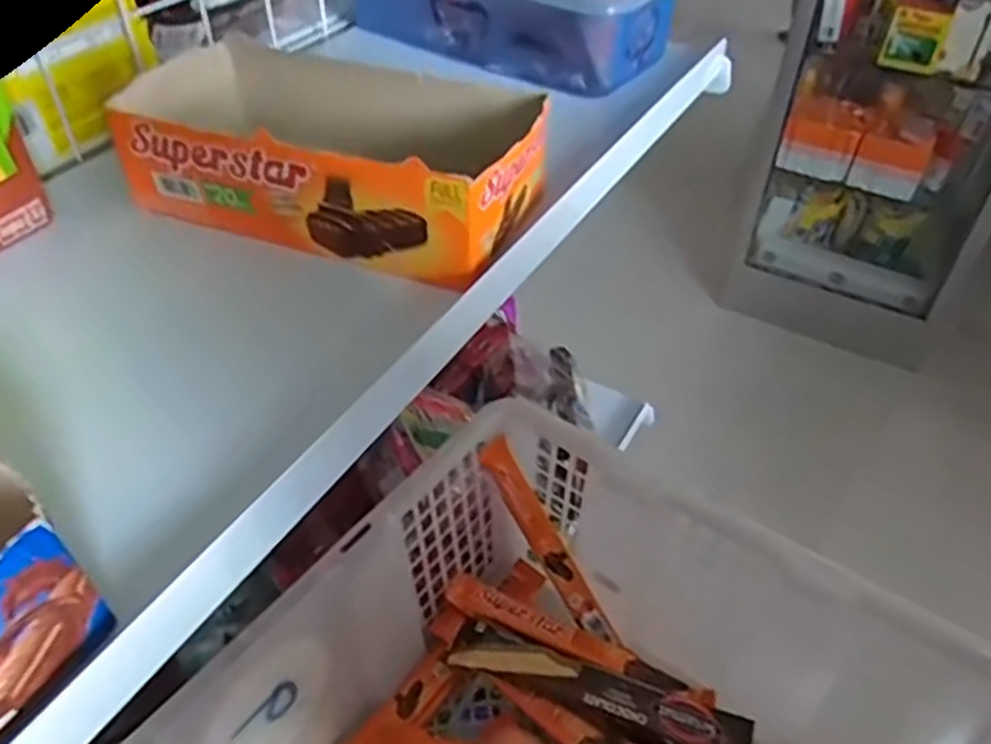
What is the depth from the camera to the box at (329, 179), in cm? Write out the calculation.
Edge pixels: (105, 113), (543, 190)
Physical size across the line of sight ≈ 24.7 cm
Size in pixels = sqrt((543 - 105)^2 + (190 - 113)^2) = 445 px
Focal length ≈ 780 px
Distance from the camera = focal length * physical size / size in pixels = 780 * 24.7 / 445 = 43.3 cm
